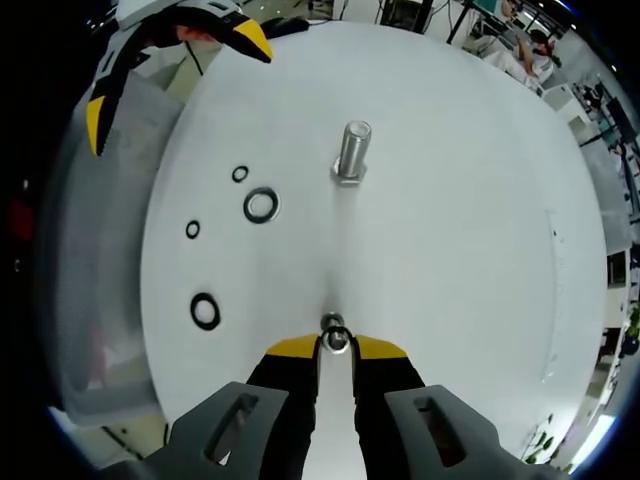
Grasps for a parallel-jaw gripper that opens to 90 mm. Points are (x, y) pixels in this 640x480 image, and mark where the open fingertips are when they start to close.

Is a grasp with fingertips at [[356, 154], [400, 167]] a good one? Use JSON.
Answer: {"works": false, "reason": "finger_hits_object"}

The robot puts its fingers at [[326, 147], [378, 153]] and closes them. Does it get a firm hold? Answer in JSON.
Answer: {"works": true}

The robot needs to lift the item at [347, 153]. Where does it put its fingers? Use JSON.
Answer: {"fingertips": [[319, 167], [385, 144]]}

